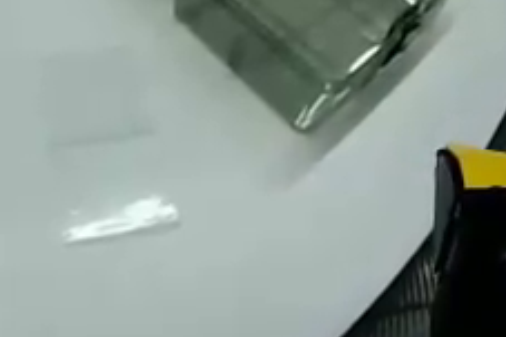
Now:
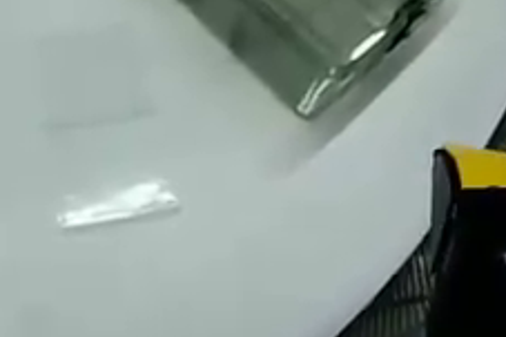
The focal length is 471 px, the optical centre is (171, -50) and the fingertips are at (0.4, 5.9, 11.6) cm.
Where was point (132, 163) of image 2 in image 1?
[132, 181]
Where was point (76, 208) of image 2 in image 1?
[80, 224]
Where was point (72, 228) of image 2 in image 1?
[75, 243]
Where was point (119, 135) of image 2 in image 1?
[120, 152]
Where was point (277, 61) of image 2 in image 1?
[274, 78]
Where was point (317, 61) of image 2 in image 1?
[312, 77]
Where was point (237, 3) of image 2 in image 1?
[234, 21]
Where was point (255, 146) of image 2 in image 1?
[253, 161]
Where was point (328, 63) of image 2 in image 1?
[324, 79]
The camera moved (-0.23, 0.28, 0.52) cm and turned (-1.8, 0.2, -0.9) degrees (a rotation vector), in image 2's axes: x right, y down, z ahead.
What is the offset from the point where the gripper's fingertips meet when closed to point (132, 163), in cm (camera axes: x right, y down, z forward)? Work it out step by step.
Match in image 1: (132, 181)
Lens distortion: too large to triangulate
Depth ≈ 18.8 cm
Right of the camera ≈ -1.7 cm
Down from the camera ≈ 9.2 cm
From the fingertips = (right, down, depth) − fingertips = (-1.7, 9.2, 18.8) − (0.4, 5.9, 11.6) = (-2.1, 3.3, 7.2) cm
Is that point where the fingertips would close? no
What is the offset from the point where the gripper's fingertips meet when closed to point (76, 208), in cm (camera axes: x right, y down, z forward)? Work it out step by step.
Match in image 1: (80, 224)
Lens distortion: too large to triangulate
Depth ≈ 16.8 cm
Right of the camera ≈ -3.8 cm
Down from the camera ≈ 10.5 cm
From the fingertips = (right, down, depth) − fingertips = (-3.8, 10.5, 16.8) − (0.4, 5.9, 11.6) = (-4.2, 4.6, 5.2) cm
Is that point where the fingertips would close? no
